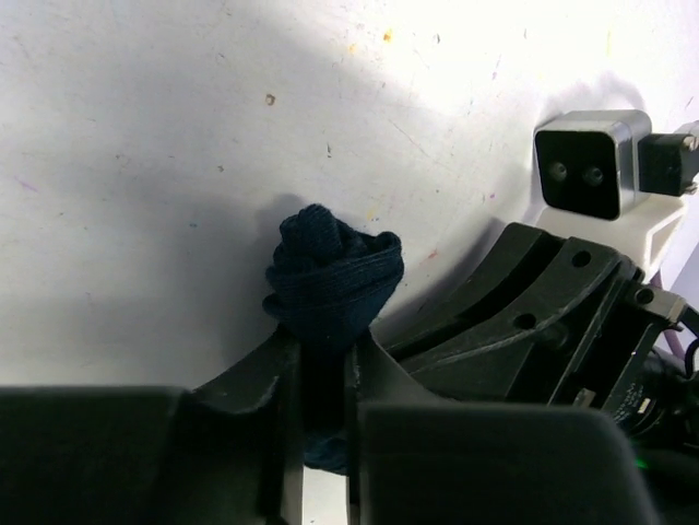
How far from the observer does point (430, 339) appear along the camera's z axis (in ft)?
0.56

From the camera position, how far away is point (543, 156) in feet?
0.66

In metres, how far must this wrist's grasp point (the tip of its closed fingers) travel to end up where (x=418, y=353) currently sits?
0.04

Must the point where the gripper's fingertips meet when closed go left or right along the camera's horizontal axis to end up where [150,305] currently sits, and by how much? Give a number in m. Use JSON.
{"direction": "left", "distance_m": 0.050}

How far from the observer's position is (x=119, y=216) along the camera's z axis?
10.5 cm

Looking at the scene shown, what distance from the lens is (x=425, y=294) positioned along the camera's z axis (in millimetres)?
202

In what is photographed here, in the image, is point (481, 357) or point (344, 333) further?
point (481, 357)

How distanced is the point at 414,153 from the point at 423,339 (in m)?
0.07

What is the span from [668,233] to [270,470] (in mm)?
192

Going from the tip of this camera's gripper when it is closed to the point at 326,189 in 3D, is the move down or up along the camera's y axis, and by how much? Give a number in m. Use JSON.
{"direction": "up", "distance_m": 0.042}

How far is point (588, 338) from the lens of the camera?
0.520 feet

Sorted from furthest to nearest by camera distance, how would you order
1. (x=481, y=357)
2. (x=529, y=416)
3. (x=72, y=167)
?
(x=481, y=357), (x=72, y=167), (x=529, y=416)

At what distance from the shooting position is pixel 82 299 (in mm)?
108

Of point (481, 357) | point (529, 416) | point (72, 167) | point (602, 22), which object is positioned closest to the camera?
point (529, 416)

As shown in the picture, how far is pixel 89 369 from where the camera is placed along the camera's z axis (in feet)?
0.38

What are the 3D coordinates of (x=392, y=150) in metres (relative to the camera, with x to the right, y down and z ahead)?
(0.016, -0.040, 0.151)

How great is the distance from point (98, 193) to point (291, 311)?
0.176 feet

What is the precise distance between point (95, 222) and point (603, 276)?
163mm

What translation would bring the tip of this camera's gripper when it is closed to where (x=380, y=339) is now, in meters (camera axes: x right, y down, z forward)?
(0.021, 0.016, 0.046)

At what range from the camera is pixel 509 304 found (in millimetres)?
165

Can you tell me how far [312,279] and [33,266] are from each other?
0.07 m

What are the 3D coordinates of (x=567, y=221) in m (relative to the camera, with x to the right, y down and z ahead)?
(0.104, -0.021, 0.202)

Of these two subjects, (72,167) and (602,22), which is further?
(602,22)

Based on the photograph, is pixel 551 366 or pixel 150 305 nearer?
pixel 150 305

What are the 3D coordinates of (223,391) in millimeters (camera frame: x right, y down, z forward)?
(-22, 22, 76)

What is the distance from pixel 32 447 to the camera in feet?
0.10

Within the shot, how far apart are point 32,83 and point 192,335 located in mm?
77
